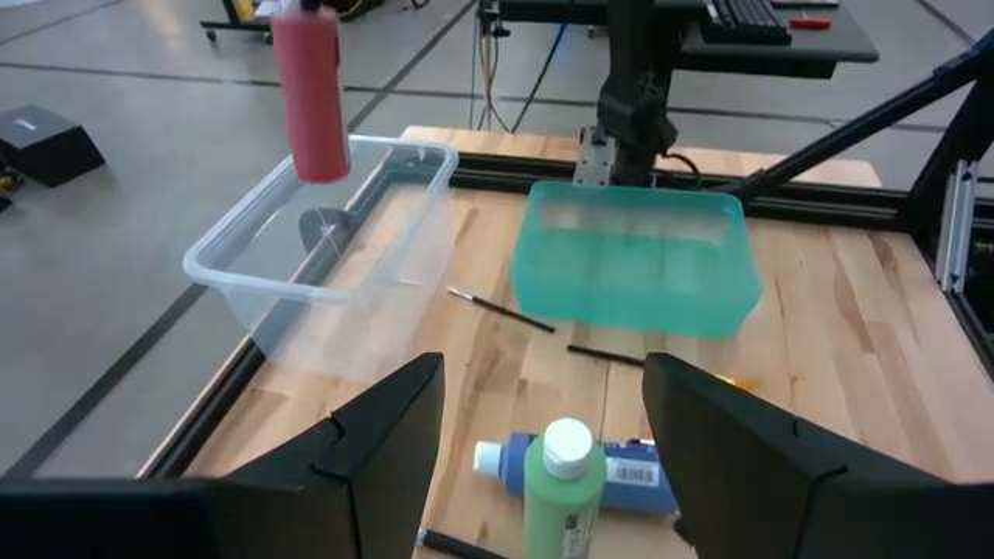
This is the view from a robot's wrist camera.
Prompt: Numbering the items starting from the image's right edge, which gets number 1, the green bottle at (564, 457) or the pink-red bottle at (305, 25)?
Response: the green bottle

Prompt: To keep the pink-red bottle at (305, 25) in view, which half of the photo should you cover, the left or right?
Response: right

